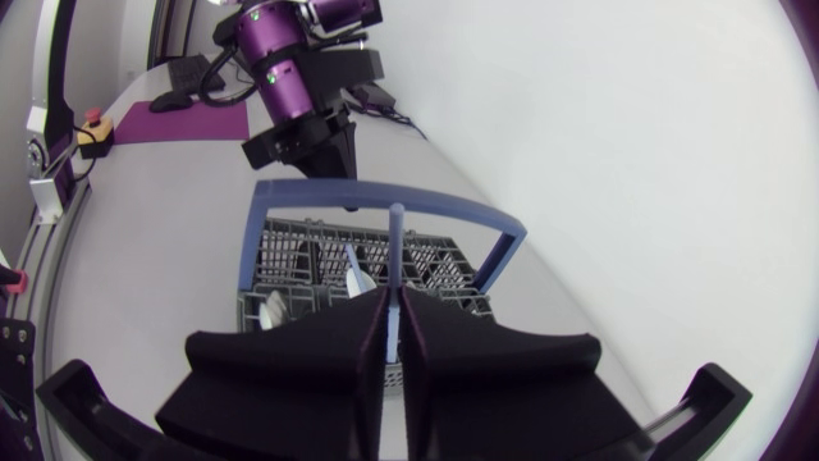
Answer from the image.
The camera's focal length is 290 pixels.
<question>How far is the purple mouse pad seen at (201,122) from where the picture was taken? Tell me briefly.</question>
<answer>In camera coordinates, the purple mouse pad seen at (201,122) has a depth of 21.4 inches.</answer>
